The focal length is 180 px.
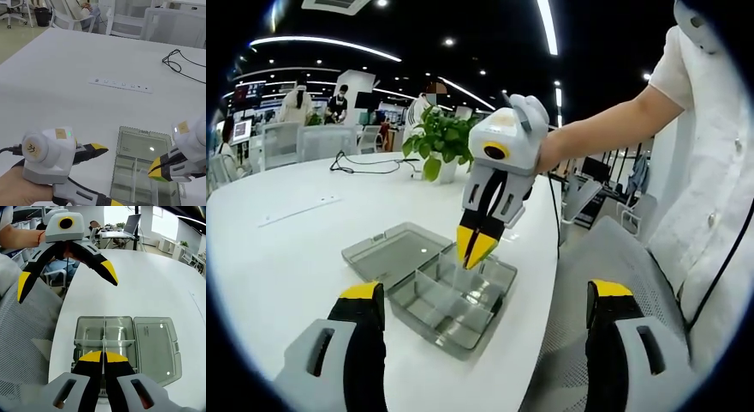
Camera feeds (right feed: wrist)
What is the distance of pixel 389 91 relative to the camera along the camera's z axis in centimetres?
425.4

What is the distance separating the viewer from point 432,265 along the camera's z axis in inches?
9.84

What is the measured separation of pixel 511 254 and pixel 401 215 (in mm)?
284

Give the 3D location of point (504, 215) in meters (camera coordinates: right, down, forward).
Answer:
(0.023, 0.011, 0.202)

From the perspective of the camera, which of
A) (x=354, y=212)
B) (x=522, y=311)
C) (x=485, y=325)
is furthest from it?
(x=354, y=212)

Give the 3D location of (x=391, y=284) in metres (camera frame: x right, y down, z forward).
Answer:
(-0.119, 0.102, 0.195)

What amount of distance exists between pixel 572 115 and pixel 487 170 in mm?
5740

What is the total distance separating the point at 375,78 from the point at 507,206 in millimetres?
6349

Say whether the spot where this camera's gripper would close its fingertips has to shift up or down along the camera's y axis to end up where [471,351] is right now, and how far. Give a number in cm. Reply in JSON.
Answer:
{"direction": "down", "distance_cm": 7.9}

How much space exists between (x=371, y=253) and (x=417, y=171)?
1.796 ft

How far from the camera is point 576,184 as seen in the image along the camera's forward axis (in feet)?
9.11

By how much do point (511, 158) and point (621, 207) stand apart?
9.168 feet

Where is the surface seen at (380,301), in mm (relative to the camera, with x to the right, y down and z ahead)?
(-59, 56, 81)

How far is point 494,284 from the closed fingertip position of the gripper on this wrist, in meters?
0.18

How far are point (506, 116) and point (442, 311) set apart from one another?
0.820 feet

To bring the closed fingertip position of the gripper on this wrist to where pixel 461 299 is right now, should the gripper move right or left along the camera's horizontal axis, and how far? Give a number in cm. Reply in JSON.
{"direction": "left", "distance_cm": 3.0}

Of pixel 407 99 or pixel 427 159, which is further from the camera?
pixel 407 99

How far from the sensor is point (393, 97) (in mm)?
4394

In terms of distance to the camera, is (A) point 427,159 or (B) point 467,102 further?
(B) point 467,102

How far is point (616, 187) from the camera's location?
271.2 centimetres

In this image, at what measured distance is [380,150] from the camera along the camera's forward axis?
3458 mm

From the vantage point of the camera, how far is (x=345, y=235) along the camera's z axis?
0.28 meters

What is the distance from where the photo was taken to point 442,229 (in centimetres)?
41.1

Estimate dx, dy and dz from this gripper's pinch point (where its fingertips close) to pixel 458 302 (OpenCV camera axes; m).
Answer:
(-0.033, 0.057, 0.075)

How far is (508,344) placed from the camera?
180mm

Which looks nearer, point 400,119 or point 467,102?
point 400,119

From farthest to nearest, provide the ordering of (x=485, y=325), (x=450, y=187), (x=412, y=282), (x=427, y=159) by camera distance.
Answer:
(x=450, y=187) → (x=427, y=159) → (x=412, y=282) → (x=485, y=325)
